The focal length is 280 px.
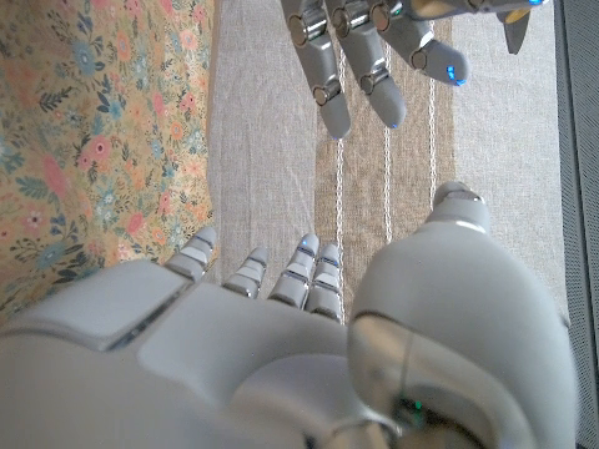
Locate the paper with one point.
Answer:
[35, 162]

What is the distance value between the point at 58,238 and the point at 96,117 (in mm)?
89

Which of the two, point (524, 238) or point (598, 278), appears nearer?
point (524, 238)

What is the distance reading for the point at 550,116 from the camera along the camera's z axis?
25.47 inches

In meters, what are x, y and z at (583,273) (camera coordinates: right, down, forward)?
(1.256, 0.202, 1.123)

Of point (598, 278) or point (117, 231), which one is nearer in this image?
point (117, 231)

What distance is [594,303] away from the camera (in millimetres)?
1078

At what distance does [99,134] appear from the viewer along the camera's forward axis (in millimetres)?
219

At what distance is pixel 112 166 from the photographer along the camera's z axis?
0.240 meters

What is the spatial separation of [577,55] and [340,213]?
1505mm

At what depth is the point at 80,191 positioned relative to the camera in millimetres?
208

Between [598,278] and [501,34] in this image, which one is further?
[598,278]

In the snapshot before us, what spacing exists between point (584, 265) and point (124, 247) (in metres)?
1.666

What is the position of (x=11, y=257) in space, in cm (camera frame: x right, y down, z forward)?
(-14.2, 1.6, 14.9)

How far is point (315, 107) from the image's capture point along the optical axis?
62.8 centimetres

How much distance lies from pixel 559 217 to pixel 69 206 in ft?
2.869

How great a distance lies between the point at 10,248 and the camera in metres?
0.147

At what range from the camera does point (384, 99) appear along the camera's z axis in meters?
0.158
